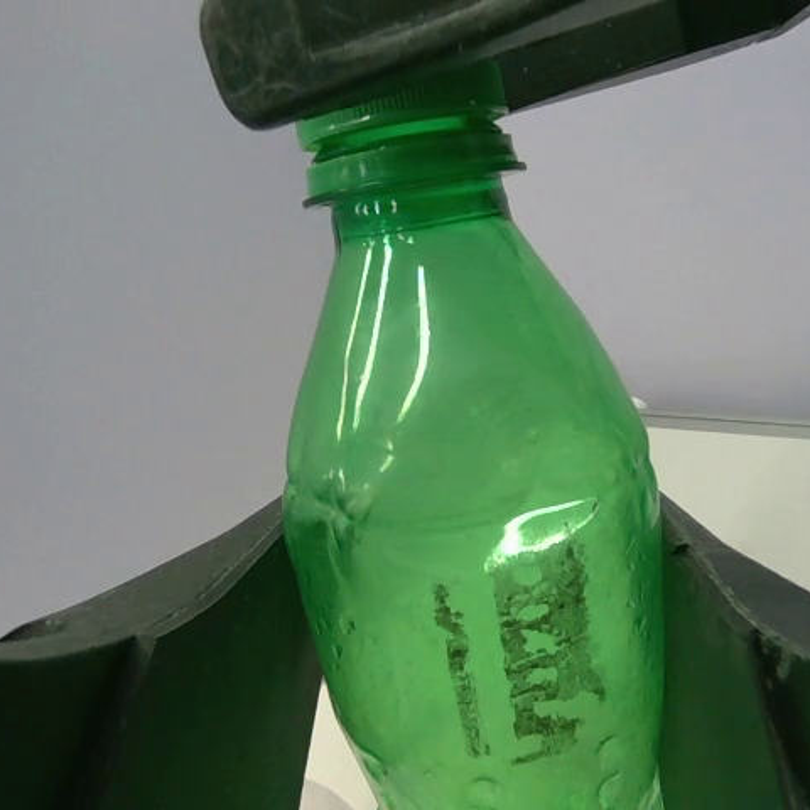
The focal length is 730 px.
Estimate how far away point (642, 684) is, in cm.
10.4
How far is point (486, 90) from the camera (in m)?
0.093
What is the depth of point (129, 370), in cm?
64.2
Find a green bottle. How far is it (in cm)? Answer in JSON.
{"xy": [471, 493], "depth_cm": 8.9}
